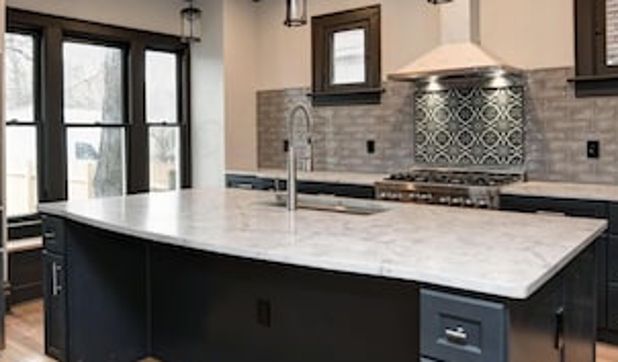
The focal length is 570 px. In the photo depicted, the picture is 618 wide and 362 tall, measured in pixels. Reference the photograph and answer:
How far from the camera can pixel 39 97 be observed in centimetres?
459

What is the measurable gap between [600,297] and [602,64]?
1556 millimetres

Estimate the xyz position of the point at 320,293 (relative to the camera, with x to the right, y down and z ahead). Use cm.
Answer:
(4, 46, 239)

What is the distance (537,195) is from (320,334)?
1.91 metres

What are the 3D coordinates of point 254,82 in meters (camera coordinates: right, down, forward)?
(-0.59, -1.05, 5.95)

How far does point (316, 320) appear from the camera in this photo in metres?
2.43

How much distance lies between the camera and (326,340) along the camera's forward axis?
2.40 meters

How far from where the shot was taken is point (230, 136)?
5658 mm

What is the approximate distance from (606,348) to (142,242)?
9.18 feet

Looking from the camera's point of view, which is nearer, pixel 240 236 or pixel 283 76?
pixel 240 236

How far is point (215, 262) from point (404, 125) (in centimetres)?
265

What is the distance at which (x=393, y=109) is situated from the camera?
16.4 ft

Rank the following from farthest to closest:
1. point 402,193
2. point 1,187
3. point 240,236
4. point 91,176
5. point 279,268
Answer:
point 91,176 > point 402,193 > point 1,187 > point 279,268 > point 240,236

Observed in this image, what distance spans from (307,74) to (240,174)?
1186mm

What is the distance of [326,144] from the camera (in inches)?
216

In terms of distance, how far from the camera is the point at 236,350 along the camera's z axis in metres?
2.78

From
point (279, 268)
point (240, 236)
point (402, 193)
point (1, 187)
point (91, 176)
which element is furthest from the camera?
point (91, 176)

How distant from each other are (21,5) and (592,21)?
4.28m

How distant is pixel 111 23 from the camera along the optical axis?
197 inches

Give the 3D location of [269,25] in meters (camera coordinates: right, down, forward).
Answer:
(-0.43, -1.63, 5.83)

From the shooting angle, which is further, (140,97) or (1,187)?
(140,97)

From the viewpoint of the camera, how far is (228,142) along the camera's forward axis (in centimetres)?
564

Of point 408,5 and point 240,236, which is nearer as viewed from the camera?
point 240,236
